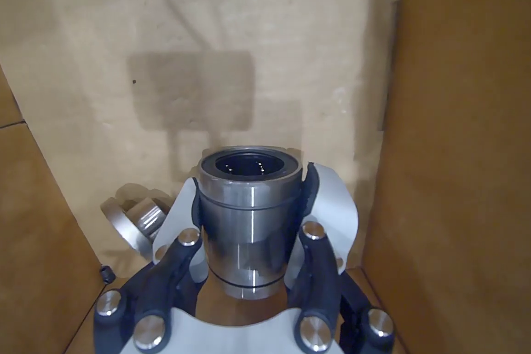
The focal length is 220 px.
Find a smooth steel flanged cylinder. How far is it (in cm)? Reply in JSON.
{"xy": [251, 187], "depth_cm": 8.6}
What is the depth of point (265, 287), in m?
0.108
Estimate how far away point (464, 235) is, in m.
0.080
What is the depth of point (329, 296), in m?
0.065
